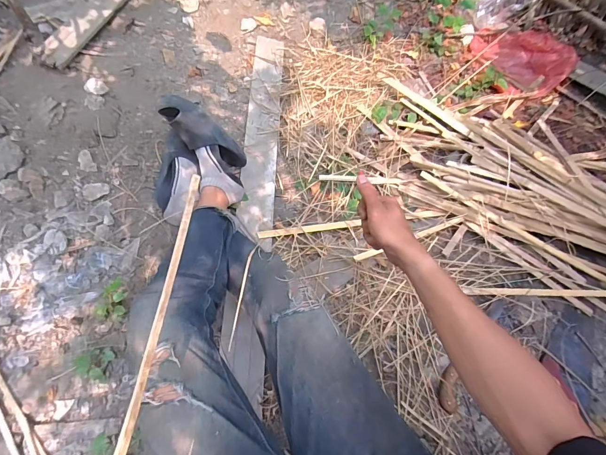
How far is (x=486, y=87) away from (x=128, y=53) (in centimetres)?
126.0

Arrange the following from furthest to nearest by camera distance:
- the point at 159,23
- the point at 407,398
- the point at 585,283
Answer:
1. the point at 159,23
2. the point at 585,283
3. the point at 407,398

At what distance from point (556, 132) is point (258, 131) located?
3.426 ft

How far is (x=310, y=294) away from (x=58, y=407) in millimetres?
604

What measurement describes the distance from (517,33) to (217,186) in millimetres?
1313

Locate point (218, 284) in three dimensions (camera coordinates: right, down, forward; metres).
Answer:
(-0.163, 0.110, 0.659)

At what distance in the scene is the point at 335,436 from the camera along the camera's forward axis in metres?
0.47

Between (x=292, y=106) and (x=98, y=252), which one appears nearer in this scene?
(x=98, y=252)

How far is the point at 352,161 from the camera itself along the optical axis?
42.09 inches

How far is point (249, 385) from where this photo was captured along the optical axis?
77.9 cm

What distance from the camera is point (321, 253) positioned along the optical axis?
0.92 metres

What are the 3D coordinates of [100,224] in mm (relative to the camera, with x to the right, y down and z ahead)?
(-551, -8, 946)

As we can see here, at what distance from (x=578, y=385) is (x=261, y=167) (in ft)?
3.27

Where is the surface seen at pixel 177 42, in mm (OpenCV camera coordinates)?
(-441, -655, 1218)

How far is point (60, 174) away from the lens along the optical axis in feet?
3.25

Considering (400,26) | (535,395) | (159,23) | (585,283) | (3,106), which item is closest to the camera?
(535,395)

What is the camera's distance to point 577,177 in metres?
0.96

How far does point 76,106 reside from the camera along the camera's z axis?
1.06m

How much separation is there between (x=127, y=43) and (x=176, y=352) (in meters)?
1.12

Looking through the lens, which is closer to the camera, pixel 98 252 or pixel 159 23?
pixel 98 252

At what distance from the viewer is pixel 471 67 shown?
4.195ft

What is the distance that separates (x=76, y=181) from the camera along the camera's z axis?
988 millimetres

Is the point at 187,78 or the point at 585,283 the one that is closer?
the point at 585,283
